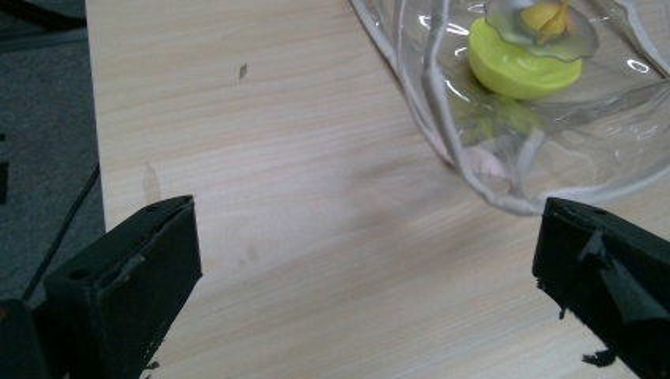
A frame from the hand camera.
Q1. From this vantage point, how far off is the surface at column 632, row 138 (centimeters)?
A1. 28.2

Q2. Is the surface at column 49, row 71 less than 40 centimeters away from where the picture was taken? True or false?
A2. False.

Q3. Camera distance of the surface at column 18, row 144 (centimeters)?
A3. 90.9

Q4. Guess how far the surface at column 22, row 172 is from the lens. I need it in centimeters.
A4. 87.8

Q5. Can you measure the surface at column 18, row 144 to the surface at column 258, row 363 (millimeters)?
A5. 1097

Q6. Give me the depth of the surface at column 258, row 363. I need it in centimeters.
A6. 19.3

